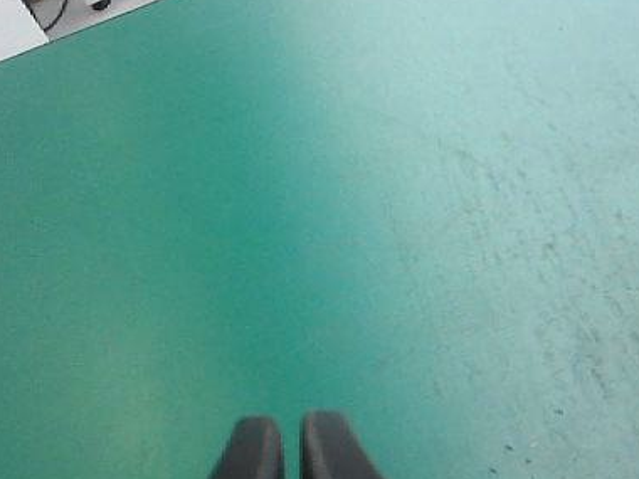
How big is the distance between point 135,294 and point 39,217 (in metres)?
0.110

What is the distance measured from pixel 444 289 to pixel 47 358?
0.792 ft

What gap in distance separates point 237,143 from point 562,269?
0.743ft

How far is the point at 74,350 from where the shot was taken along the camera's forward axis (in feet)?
1.627

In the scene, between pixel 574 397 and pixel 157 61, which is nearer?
pixel 574 397

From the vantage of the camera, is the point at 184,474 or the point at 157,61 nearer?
the point at 184,474

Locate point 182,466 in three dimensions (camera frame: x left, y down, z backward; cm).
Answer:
(7.3, 12.1, -43.8)

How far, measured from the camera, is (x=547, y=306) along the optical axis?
43.1 cm

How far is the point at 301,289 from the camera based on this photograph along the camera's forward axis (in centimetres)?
47.7

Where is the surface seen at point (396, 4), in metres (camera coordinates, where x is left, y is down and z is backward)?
(-0.052, -0.163, -0.584)

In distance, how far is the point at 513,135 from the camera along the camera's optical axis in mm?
496

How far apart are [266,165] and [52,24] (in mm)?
1555

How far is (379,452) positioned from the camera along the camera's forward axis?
0.412m

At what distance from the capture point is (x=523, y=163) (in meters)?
0.483

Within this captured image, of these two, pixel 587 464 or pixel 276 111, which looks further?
pixel 276 111

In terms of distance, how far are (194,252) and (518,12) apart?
26.0 centimetres

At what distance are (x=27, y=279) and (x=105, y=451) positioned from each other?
14.3 centimetres

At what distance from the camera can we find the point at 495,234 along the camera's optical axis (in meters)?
0.463

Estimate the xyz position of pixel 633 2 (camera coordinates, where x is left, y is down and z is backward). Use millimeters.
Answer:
(-192, -145, -528)

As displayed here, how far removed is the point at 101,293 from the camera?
51.4 centimetres

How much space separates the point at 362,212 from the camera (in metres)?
0.494
